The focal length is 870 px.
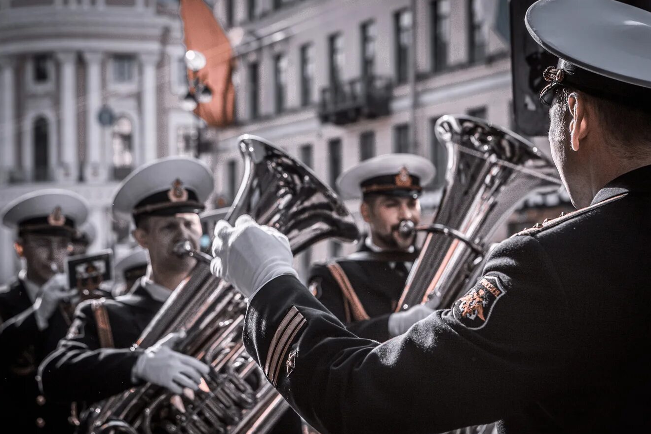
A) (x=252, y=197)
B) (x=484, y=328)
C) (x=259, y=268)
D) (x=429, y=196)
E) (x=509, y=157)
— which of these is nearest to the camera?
(x=484, y=328)

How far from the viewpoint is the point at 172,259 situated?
3.88m

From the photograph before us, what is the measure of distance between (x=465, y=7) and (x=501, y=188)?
18.3 metres

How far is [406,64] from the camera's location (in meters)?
23.6

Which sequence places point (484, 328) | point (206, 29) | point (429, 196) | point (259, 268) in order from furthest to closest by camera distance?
point (429, 196), point (206, 29), point (259, 268), point (484, 328)

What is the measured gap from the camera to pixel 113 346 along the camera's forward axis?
3.67 m

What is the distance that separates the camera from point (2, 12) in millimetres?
40915

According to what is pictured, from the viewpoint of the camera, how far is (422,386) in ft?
4.58

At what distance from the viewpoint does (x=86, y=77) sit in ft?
135

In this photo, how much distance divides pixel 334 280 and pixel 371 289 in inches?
8.0

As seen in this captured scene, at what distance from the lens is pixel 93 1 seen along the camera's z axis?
136 ft

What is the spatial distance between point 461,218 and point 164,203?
4.43ft

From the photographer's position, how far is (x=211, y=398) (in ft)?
9.83

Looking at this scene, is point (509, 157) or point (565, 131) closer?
point (565, 131)

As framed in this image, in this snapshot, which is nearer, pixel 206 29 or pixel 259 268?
pixel 259 268

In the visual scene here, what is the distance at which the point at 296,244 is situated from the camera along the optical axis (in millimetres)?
3050

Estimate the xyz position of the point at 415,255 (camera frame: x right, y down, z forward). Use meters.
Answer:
(0.47, 0.20, 4.54)

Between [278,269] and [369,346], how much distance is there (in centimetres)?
29

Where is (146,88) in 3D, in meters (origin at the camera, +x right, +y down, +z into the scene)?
(-8.45, -6.08, 41.06)

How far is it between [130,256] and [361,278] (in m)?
3.33

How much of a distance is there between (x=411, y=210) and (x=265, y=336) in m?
3.15

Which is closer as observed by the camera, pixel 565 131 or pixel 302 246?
pixel 565 131

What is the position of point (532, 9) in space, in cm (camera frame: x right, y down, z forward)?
(36, -36, 149)
